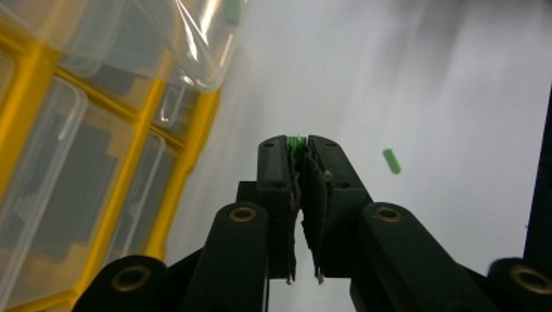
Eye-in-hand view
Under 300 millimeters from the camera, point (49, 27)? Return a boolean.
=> True
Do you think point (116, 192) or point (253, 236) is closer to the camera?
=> point (253, 236)
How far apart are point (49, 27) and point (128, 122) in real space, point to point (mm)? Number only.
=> 88
